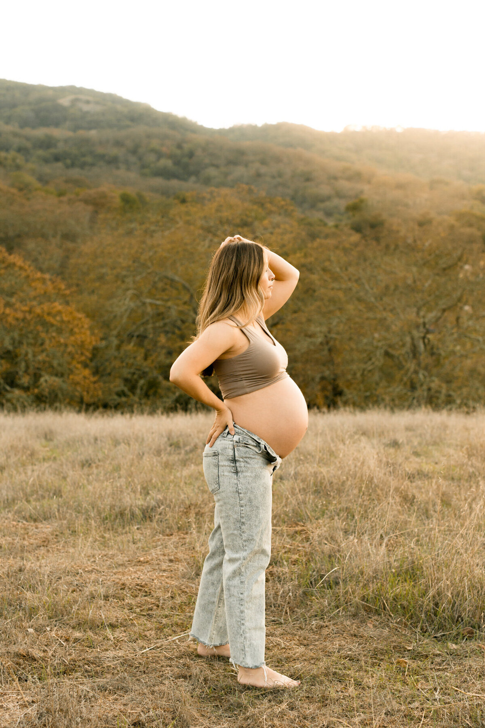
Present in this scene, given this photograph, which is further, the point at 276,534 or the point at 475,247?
the point at 475,247

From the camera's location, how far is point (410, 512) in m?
4.33

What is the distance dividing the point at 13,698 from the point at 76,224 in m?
24.7

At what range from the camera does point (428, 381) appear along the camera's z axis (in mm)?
14109

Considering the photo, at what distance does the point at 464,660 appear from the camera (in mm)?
2748

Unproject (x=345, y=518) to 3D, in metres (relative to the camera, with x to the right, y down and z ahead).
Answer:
(0.75, 1.13, 4.31)

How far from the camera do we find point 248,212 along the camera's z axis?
2097 cm

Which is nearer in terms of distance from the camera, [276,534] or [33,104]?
[276,534]

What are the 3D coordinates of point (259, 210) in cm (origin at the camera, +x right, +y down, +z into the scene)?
(60, -552, 2128)

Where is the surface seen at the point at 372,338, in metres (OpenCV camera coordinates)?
(3.34, -0.65, 15.16)

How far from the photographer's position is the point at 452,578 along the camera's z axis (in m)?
3.19

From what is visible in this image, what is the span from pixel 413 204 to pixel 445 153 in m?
23.9

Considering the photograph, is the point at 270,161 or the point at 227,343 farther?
the point at 270,161

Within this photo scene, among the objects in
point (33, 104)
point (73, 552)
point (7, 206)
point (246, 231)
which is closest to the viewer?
point (73, 552)

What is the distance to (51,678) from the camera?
259 centimetres

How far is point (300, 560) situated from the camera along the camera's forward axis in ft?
12.3

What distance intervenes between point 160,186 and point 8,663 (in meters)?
42.7

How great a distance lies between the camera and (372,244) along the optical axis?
19297 mm

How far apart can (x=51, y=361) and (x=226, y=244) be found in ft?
44.0

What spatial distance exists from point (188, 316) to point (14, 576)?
14.0m

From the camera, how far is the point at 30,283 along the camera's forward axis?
15.4 m

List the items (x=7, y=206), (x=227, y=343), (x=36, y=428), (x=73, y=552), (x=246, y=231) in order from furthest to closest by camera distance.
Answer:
(x=7, y=206) → (x=246, y=231) → (x=36, y=428) → (x=73, y=552) → (x=227, y=343)

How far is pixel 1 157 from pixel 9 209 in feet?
65.3
